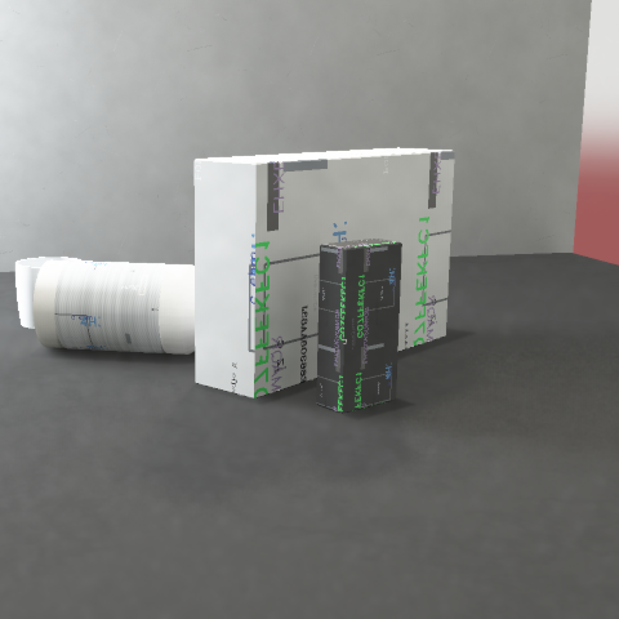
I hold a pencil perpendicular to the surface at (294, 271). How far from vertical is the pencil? 90 degrees
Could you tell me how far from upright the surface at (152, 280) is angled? 50 degrees
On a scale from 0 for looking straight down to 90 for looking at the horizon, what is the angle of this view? 78 degrees
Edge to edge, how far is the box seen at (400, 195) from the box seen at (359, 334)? 34 mm
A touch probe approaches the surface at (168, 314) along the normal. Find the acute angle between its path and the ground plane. 6 degrees
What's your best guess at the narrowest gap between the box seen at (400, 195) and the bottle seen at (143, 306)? 10 mm
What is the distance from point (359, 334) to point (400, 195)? 151 mm
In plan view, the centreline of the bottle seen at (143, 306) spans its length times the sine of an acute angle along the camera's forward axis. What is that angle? 6 degrees
